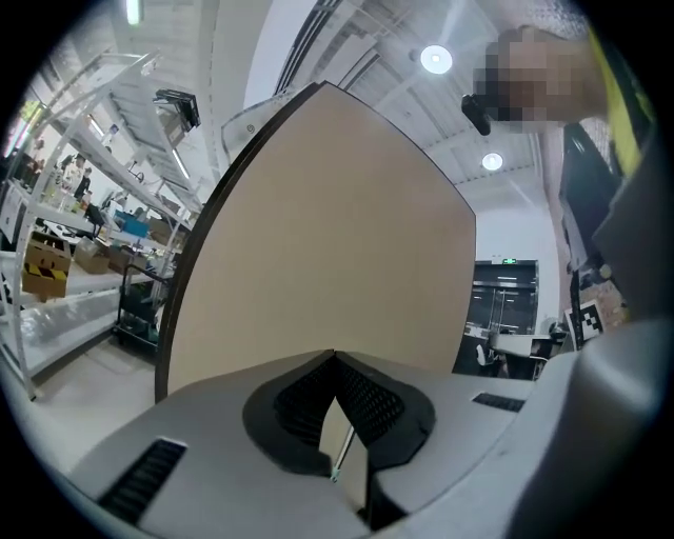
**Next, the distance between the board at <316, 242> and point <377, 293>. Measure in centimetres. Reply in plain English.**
That's roughly 18.3cm.

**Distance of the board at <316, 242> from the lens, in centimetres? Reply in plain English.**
31.1cm.

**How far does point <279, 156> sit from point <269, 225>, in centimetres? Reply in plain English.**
Estimated: 15.9cm.

